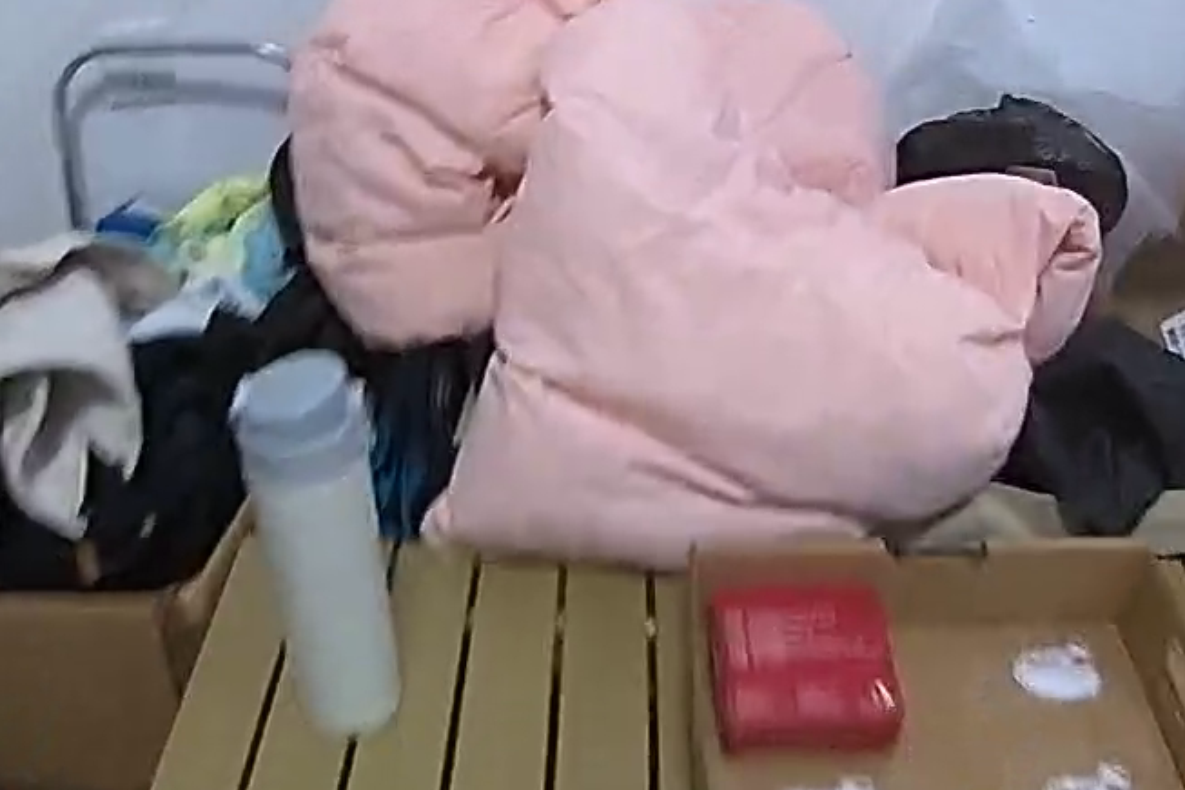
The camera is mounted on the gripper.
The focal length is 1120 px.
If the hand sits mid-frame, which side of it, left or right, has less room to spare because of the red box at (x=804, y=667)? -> right
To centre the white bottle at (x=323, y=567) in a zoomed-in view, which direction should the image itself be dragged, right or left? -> right
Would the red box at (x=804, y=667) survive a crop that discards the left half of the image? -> yes
